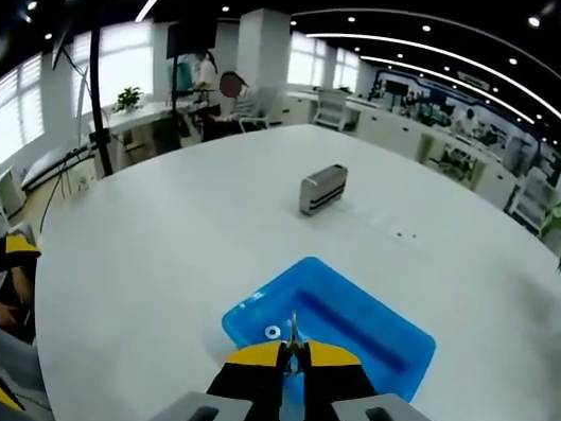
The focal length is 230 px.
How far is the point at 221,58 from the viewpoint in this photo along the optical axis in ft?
11.697

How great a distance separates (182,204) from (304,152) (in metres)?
0.422

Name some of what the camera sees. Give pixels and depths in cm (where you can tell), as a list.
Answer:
- tweezers [292,331]
- blue container [358,328]: 20.6 cm

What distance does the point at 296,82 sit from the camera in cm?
487.6

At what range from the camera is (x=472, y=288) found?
0.842 feet

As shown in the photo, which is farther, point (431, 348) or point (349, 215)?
point (349, 215)

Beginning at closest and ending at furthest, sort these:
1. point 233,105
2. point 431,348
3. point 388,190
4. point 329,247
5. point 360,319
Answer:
1. point 431,348
2. point 360,319
3. point 329,247
4. point 388,190
5. point 233,105

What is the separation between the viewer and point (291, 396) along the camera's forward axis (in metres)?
0.151

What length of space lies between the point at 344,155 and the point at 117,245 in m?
0.669

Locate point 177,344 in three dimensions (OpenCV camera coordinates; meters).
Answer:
(-0.110, 0.135, 0.187)

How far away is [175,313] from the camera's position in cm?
21.8

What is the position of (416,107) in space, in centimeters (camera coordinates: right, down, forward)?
(311.2, -252.3, 419.1)

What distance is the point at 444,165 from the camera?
3.326 meters

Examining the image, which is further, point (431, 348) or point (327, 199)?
point (327, 199)

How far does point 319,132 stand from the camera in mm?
960

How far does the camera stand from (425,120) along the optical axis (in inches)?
156.53

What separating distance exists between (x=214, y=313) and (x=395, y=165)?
709mm

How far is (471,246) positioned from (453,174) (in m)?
3.971
